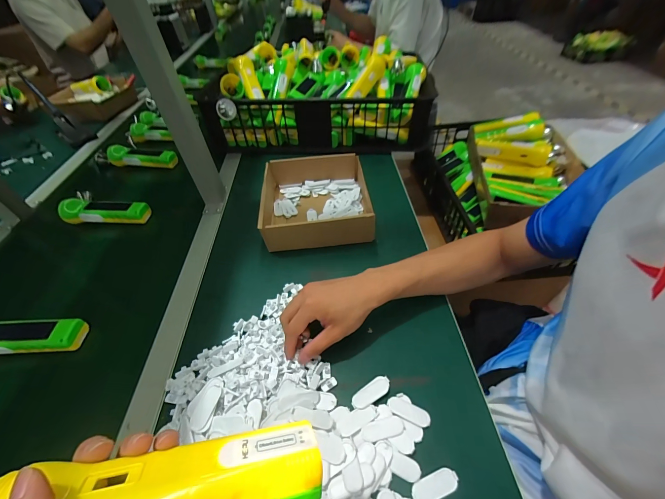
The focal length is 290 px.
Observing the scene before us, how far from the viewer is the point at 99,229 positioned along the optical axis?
25.48 inches

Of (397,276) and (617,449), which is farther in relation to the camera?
(397,276)

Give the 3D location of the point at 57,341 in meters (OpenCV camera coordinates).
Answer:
(-0.384, 0.129, 0.398)

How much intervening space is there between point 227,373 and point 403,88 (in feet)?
2.638

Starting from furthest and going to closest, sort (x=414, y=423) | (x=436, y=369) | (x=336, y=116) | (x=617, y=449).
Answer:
(x=336, y=116), (x=436, y=369), (x=414, y=423), (x=617, y=449)

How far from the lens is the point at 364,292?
36.4 centimetres

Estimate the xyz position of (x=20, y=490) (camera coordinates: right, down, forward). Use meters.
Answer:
(-0.137, 0.105, 0.125)

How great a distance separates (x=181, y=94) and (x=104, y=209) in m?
0.304

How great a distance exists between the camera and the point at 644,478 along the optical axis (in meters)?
0.206

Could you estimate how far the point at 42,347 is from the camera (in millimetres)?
397

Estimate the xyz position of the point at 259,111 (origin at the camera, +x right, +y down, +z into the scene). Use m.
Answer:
(-0.177, -0.333, 0.690)

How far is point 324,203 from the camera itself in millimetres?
616

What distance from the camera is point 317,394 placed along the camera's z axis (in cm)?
35.2

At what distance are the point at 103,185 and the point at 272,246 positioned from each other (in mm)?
582

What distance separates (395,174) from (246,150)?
0.400 metres

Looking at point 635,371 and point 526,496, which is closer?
point 635,371

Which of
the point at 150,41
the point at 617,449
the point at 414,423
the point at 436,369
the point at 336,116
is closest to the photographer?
the point at 617,449

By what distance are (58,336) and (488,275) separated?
62.6cm

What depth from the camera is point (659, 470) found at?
199 mm

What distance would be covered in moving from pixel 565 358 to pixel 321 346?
270 millimetres

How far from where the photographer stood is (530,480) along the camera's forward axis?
1.137ft

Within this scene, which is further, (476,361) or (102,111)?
(102,111)

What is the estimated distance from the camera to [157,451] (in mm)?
169
